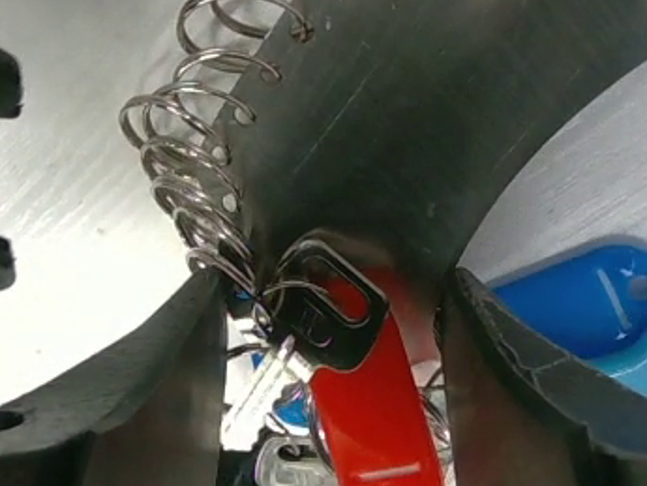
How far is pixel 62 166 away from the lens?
0.154 meters

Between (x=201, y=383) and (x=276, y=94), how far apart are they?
0.054 metres

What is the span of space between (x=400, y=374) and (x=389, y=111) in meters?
0.047

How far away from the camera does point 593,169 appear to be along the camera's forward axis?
0.444 feet

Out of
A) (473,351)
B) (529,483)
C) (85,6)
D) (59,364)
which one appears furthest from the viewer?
(59,364)

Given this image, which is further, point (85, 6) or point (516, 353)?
point (85, 6)

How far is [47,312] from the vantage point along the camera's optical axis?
0.571 feet

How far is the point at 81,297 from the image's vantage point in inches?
6.70

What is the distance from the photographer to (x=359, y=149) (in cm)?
13.4

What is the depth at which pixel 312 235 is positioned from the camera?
14.0 cm

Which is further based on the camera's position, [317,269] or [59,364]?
[59,364]

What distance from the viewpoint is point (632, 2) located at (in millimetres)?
120

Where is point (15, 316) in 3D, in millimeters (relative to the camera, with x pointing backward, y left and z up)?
(-176, 73, -17)

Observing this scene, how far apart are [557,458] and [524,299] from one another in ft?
0.258

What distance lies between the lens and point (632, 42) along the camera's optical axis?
0.123m

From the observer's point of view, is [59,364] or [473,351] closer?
[473,351]

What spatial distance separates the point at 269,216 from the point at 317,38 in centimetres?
3.5

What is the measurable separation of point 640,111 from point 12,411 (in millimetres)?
111

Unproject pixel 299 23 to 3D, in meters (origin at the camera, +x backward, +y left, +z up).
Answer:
(-0.128, 0.004, 0.039)

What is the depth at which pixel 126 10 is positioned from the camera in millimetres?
136

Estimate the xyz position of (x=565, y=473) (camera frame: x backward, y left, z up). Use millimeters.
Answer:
(-66, -22, -21)

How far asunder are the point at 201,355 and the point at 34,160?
0.069 metres

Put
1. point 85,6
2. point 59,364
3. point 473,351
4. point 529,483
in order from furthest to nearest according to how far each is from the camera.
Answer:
point 59,364
point 85,6
point 473,351
point 529,483
